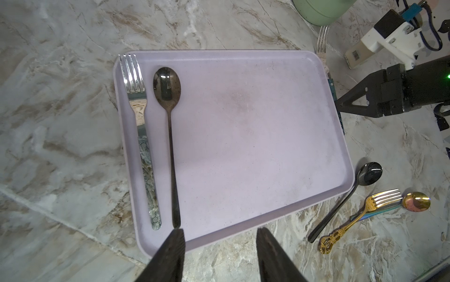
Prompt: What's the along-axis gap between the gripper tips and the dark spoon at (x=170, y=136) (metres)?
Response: 0.14 metres in the pointing direction.

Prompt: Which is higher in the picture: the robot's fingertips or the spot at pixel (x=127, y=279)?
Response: The robot's fingertips are higher in the picture.

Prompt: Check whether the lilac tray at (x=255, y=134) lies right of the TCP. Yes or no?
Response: yes

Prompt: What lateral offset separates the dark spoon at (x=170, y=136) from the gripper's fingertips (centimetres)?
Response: Close to 7 centimetres left.

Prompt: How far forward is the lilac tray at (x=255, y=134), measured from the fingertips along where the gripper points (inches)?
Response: 7 inches ahead.

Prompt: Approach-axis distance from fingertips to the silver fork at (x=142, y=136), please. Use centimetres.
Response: Around 13 centimetres to go.

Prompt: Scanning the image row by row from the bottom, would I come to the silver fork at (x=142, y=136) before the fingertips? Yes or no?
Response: No.

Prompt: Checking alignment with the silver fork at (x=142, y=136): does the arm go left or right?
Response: Left.

